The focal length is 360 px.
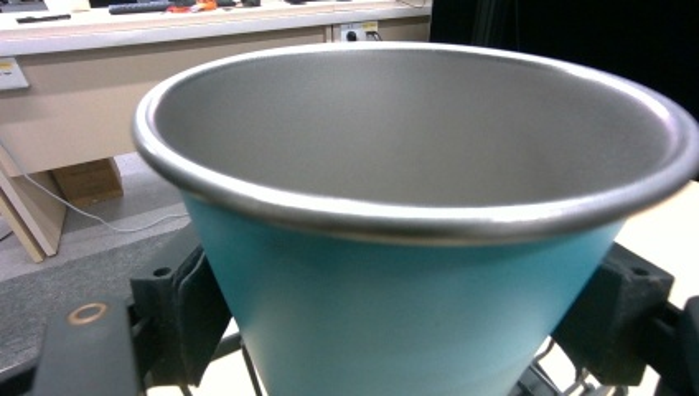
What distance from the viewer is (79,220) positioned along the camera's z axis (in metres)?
1.511

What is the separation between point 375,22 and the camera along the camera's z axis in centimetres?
151.7

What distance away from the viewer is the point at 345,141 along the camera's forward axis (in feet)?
0.342

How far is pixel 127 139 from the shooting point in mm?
1310

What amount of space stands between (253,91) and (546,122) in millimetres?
71

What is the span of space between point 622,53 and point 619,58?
15 mm

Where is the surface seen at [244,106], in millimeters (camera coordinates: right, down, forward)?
(-25, -22, 87)

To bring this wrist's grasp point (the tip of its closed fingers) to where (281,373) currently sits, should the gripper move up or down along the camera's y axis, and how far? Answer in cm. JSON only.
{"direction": "down", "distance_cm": 2.5}

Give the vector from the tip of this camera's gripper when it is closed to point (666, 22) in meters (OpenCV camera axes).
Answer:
(0.692, -0.397, 0.675)

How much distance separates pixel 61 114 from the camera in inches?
46.28

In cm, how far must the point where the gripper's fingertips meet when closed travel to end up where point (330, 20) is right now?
148.3

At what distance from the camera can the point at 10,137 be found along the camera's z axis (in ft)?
3.729

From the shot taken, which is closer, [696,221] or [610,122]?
[610,122]

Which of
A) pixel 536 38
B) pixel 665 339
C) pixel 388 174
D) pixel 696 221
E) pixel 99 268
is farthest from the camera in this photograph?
pixel 99 268

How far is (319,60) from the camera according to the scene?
9.6cm

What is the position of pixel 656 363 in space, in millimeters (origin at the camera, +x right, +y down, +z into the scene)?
(56, 30, 65)

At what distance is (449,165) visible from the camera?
0.103 meters

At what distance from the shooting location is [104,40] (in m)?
1.118

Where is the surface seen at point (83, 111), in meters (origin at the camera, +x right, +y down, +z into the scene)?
(-0.903, -0.295, 1.202)

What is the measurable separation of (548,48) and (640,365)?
1.250 meters

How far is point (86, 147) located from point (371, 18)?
1.198 meters

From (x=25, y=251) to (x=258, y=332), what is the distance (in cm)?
177.5

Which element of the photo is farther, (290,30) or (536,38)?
(290,30)

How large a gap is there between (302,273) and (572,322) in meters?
0.065

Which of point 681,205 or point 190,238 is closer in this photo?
point 190,238

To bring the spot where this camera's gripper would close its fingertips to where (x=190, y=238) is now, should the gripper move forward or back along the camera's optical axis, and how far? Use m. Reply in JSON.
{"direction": "back", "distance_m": 0.034}

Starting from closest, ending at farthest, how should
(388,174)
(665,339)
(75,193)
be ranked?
(665,339)
(388,174)
(75,193)
